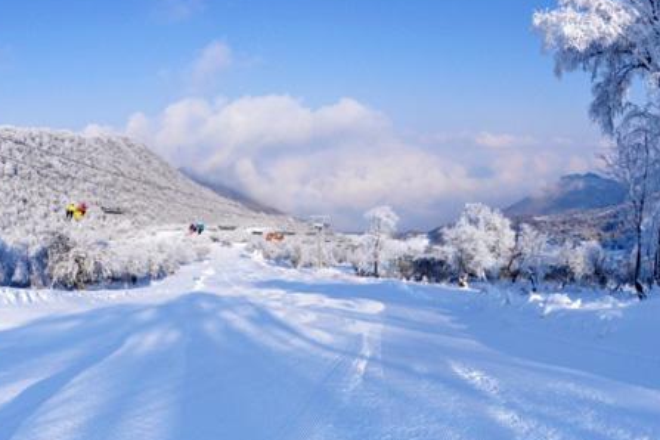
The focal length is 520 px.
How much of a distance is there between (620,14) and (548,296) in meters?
6.54

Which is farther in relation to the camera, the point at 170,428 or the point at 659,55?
the point at 659,55

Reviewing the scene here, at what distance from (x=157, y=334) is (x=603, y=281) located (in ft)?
145

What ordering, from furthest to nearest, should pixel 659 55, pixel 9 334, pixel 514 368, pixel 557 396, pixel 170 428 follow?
pixel 659 55 > pixel 9 334 > pixel 514 368 > pixel 557 396 > pixel 170 428

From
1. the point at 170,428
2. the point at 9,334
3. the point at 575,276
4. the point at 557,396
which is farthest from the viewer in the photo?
the point at 575,276

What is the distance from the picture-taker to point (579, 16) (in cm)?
1163

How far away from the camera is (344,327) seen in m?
9.64

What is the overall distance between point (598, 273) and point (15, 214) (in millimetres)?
72776

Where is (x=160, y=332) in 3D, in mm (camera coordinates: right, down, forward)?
(-2900, 1922, 8850)

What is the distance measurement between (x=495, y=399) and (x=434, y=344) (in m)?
2.88

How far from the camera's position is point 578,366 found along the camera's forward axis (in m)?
6.23

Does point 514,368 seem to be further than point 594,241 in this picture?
No

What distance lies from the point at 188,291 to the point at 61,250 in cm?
3163

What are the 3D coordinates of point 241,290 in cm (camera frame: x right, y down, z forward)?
(-362, 284, 2122)

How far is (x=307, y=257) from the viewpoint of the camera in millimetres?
76285

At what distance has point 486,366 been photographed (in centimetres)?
628

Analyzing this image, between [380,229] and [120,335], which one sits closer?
[120,335]

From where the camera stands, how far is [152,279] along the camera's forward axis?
184 feet

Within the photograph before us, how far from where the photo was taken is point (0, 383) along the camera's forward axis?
17.6 feet

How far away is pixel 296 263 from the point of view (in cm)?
7510

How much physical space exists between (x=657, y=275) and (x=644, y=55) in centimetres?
1219

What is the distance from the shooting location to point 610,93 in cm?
1273

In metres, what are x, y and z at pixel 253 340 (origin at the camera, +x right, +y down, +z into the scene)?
(-1.21, 1.88, 8.20)
